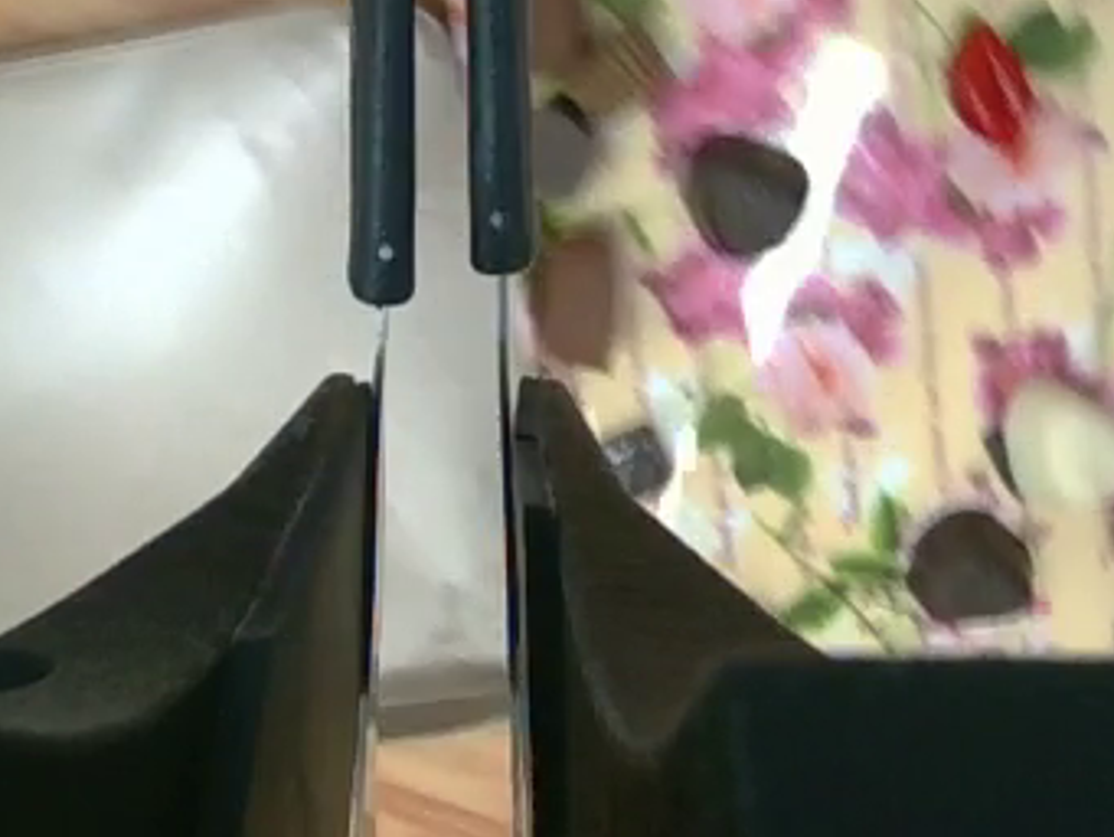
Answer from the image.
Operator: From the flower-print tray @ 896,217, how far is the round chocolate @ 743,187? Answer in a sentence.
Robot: Taking depth into account, the flower-print tray @ 896,217 and the round chocolate @ 743,187 are 4.4 centimeters apart.
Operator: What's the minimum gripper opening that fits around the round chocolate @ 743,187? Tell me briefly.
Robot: The true width of the round chocolate @ 743,187 is 3.0 centimeters.
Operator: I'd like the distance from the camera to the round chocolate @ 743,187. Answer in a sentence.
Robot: The image puts the round chocolate @ 743,187 at a depth of 34.3 centimeters.
